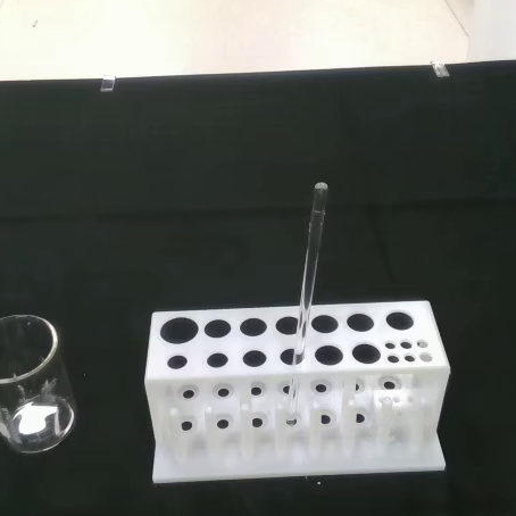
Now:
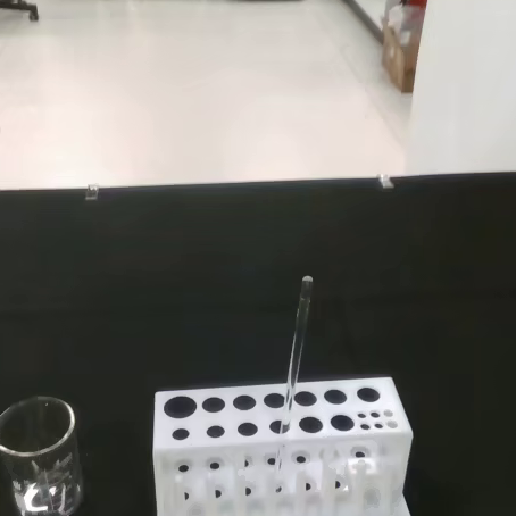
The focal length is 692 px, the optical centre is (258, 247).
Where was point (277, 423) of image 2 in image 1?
[290, 352]
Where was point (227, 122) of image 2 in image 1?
[275, 8]
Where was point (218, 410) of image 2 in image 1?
[223, 335]
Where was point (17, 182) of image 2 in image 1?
[55, 75]
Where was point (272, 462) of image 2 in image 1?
[286, 390]
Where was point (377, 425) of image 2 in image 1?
[408, 358]
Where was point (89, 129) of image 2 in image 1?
[129, 18]
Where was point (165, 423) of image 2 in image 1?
[160, 348]
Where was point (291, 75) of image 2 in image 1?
out of view
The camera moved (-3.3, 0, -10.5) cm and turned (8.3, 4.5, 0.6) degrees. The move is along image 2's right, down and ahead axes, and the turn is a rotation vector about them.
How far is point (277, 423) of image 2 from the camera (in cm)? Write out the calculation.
Match in image 1: (290, 352)
Lens distortion: small
Without the rotation = (290, 352) rotated by (-8.3, -4.5, -0.6) degrees = (237, 457)
Disparity in x = 237 - 277 = -40 px
Pixels from centre = 237 - 258 = -21 px
Depth = (focal length × move right - pixels from centre × move ahead) / disparity = (692 × (-3.3) - (-21) × (-10.5)) / (-40) = (-2283.6 - 220.5) / (-40) = -2504.1 / (-40) = 62.6 cm
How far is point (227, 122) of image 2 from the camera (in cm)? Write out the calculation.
Match in image 1: (275, 8)
Lens distortion: small
Without the rotation = (275, 8) rotated by (-8.3, -4.5, -0.6) degrees = (219, 116)
Disparity in x = 219 - 227 = -8 px, too small to triangulate
Depth ≈ 337.1 cm
